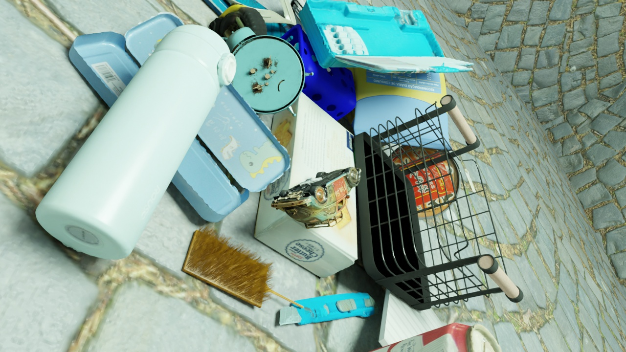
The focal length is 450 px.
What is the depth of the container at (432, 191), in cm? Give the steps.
Edges: (451, 95), (510, 300)
Actual size parallel to the image plane ≈ 26.9 cm
Size in the image = √((510 − 451)² + (300 − 95)²) = 213 px
Depth = focal length × actual size ÷ size in the image = 450 × 26.9 ÷ 213 = 56.8 cm
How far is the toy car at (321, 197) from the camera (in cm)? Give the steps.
Edges: (278, 209), (359, 168)
Actual size parallel to the image plane ≈ 8.7 cm
Size in the image = √((359 − 278)² + (209 − 168)²) = 91 px
Depth = focal length × actual size ÷ size in the image = 450 × 8.7 ÷ 91 = 43.0 cm
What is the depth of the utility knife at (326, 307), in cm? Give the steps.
Edges: (279, 314), (375, 302)
Actual size parallel to the image plane ≈ 10.4 cm
Size in the image = √((375 − 279)² + (314 − 302)²) = 97 px
Depth = focal length × actual size ÷ size in the image = 450 × 10.4 ÷ 97 = 48.2 cm
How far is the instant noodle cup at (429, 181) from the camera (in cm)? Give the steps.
Edges: (406, 145), (438, 214)
Actual size parallel to the image plane ≈ 12.8 cm
Size in the image = √((438 − 406)² + (214 − 145)²) = 76 px
Depth = focal length × actual size ÷ size in the image = 450 × 12.8 ÷ 76 = 75.8 cm
